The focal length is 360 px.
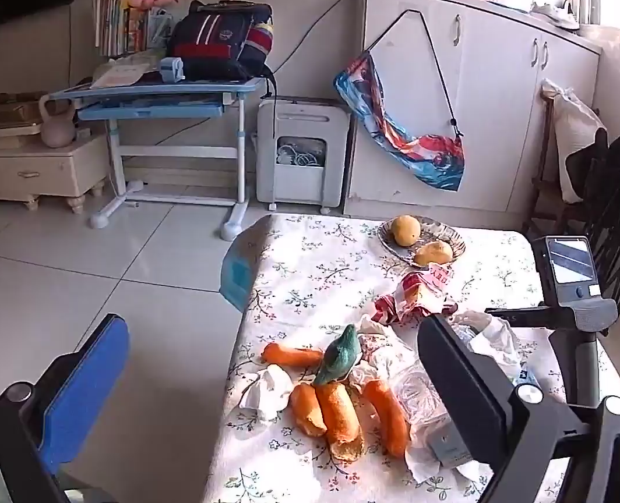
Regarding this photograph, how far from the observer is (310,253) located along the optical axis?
53.8 centimetres

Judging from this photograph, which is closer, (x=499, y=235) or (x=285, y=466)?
(x=285, y=466)

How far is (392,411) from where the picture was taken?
298mm

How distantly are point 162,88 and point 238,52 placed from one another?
0.874ft

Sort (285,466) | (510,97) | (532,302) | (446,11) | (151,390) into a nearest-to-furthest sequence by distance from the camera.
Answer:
(285,466) < (532,302) < (151,390) < (446,11) < (510,97)

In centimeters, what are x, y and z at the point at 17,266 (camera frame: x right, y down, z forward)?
(-109.7, 8.8, 102.8)

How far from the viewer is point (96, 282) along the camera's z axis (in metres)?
1.047

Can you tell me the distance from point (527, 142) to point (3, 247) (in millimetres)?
2324

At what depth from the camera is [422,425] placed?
0.301 metres

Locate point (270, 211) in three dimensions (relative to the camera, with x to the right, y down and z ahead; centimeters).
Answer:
(-17.2, -17.5, 154.1)

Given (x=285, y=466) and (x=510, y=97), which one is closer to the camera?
(x=285, y=466)

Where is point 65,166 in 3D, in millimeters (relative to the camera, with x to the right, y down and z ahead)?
(-1029, -341, 1233)

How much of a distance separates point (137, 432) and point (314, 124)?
1188 mm

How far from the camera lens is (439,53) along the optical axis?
3.805ft

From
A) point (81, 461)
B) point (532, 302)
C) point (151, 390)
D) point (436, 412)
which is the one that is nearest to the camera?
point (436, 412)

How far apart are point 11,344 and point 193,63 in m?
1.047

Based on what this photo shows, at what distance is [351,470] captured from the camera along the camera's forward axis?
26.6cm

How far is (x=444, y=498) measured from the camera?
9.40 inches

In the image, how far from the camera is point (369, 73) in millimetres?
1186

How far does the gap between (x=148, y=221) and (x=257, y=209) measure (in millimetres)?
477

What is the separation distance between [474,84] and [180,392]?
146.2 cm

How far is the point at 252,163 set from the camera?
1.504 meters
